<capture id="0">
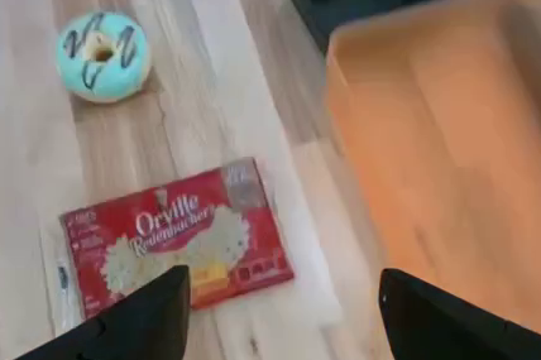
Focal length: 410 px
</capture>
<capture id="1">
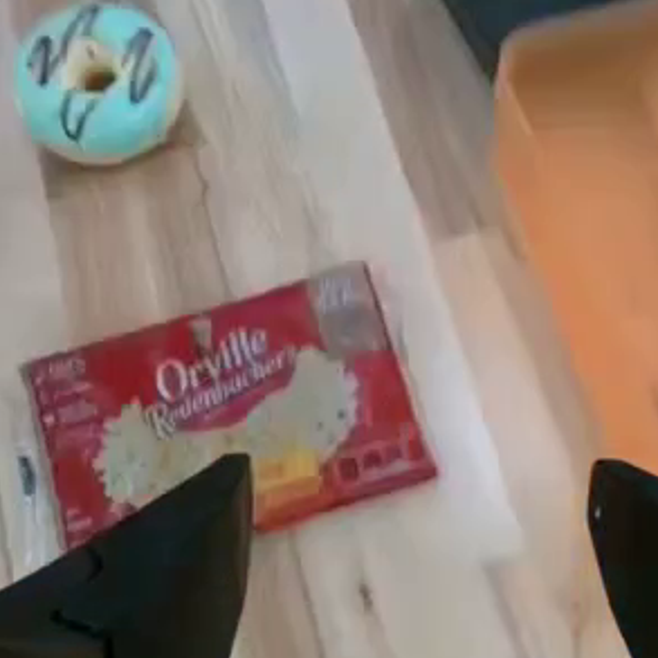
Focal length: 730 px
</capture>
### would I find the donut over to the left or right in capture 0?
left

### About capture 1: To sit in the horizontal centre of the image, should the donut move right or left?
right

